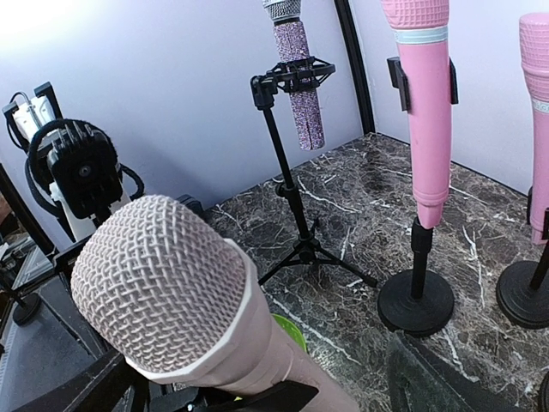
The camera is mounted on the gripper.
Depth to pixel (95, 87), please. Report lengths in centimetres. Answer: 55.9
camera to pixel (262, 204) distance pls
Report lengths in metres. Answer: 0.685
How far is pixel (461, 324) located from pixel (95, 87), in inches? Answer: 32.0
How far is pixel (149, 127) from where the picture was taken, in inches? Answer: 25.6
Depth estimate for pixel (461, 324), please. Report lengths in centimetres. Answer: 30.4
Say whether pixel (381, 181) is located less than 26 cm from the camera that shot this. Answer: Nope
